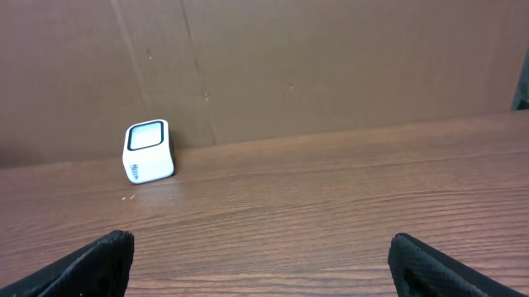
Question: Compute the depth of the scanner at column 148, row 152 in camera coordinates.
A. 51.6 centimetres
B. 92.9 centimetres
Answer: A

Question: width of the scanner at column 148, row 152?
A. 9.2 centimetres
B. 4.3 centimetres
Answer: A

